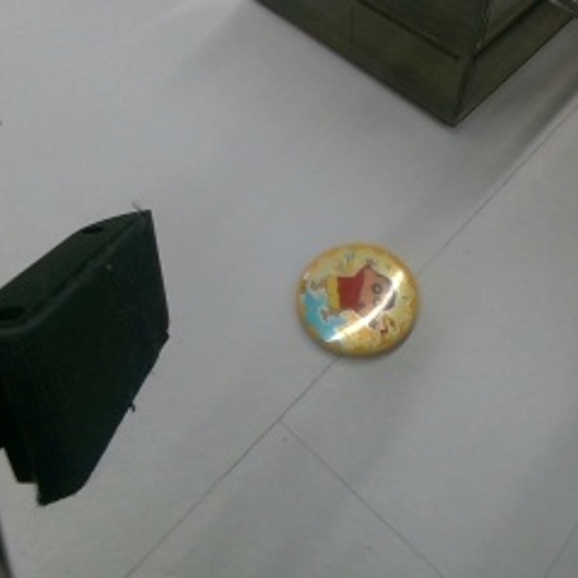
How wide is the round glittery gold badge where the fingers would close on it?
The round glittery gold badge is roughly 43 mm across.
What distance is the round glittery gold badge from the camera at?
As far as I can tell, the round glittery gold badge is 189 mm from the camera.
